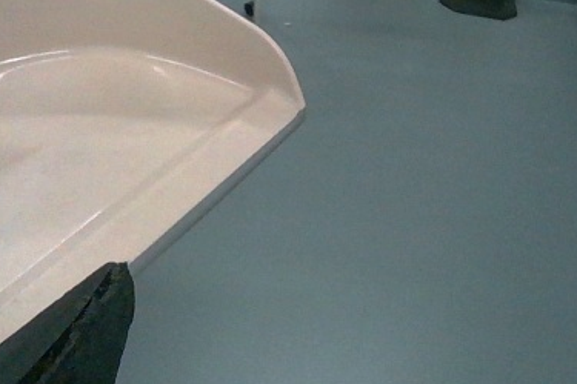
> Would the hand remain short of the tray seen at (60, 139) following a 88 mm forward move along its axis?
yep
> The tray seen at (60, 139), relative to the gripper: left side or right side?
left
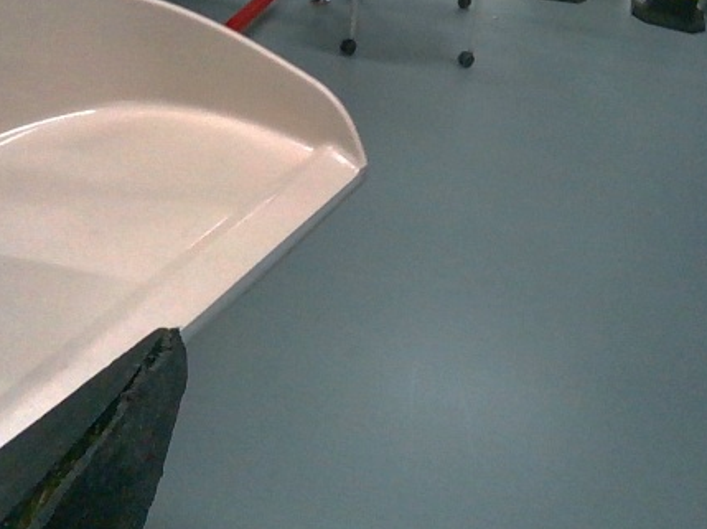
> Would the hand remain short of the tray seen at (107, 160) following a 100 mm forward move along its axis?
yep
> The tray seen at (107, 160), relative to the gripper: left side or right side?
left
